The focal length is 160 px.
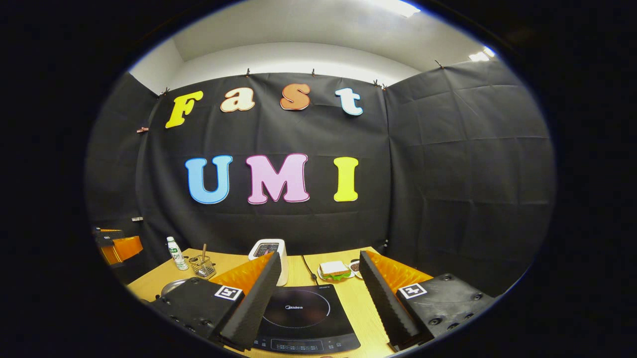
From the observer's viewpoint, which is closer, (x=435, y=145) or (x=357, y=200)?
(x=435, y=145)

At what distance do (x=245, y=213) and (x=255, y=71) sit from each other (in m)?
1.092

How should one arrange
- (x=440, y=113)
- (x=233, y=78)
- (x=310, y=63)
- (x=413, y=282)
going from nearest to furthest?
(x=413, y=282), (x=440, y=113), (x=233, y=78), (x=310, y=63)

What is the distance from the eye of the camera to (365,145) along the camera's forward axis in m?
0.975

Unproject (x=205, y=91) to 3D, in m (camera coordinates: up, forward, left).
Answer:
(0.731, 0.707, 0.795)

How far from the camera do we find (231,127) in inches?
30.64

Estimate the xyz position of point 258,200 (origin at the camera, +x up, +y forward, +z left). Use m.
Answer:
(-0.104, 0.826, 0.333)

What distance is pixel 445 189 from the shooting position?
663mm

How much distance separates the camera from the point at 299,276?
1.807 feet

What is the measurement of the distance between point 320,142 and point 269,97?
469 millimetres

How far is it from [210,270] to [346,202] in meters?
0.855

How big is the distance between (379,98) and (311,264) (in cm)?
132.5

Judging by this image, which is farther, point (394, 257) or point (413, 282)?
point (394, 257)

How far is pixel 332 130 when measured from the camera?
91.9 cm

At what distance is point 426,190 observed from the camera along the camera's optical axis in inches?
30.50

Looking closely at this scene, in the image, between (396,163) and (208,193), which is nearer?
(208,193)

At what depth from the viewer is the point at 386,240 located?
104.1 centimetres

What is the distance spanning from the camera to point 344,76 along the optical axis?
3.143 feet

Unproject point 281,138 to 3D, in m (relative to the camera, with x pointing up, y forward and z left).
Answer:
(0.282, 0.848, 0.210)

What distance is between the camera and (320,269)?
1.934 feet

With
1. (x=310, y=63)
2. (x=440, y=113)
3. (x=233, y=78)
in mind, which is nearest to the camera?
(x=440, y=113)

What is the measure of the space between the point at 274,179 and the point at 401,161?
797 millimetres

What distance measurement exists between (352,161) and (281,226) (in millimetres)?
607
